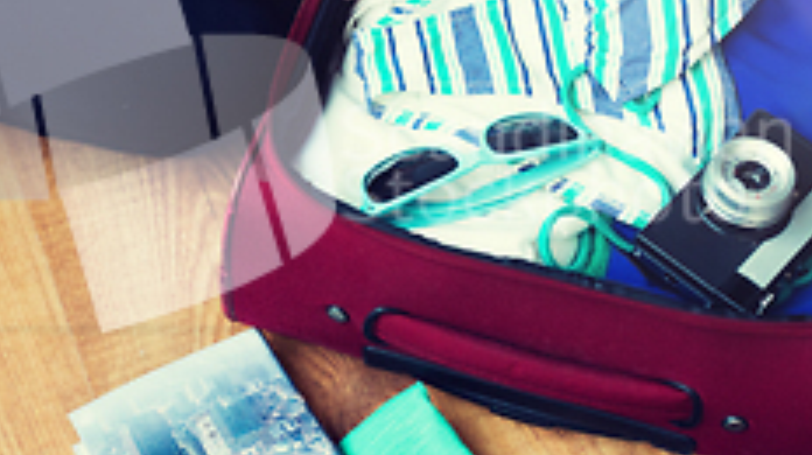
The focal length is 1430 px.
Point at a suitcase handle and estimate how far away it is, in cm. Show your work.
Pixel: (537, 383)
Edge pixels: (365, 334), (694, 425)
Size in pixels = √((694 - 365)² + (425 - 334)²) = 341 px
Real size ≈ 21.2 cm
Distance from the camera = focal length · real size / size in pixels = 1430 · 21.2 / 341 = 88.9 cm
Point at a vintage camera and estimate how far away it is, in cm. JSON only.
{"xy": [747, 215], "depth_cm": 83.0}
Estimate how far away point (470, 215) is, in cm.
89.6
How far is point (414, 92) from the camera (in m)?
0.925
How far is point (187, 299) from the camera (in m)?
1.014
